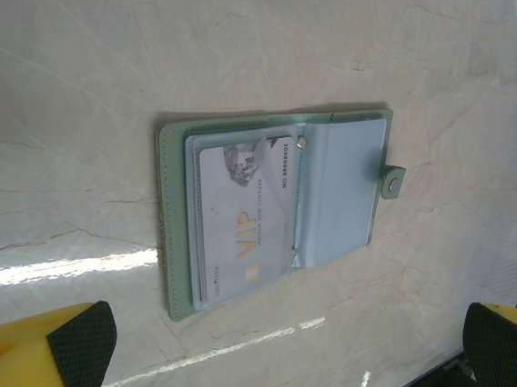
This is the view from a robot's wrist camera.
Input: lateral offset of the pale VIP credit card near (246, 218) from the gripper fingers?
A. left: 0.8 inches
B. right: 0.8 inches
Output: A
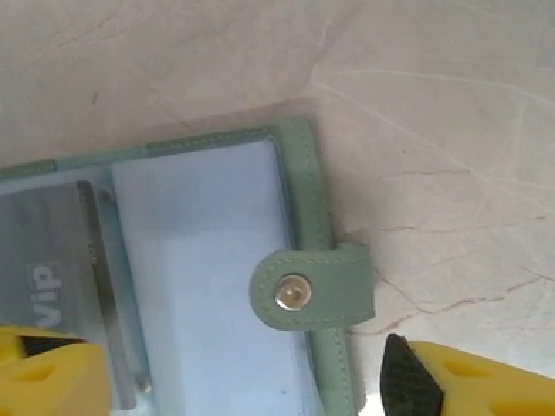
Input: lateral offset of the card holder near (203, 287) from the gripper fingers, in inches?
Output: Left: 0.5 inches.
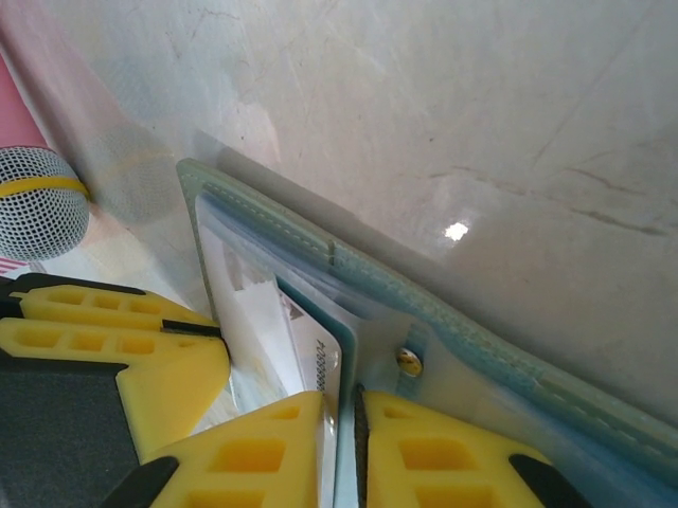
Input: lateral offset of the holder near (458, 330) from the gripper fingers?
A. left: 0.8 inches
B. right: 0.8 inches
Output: B
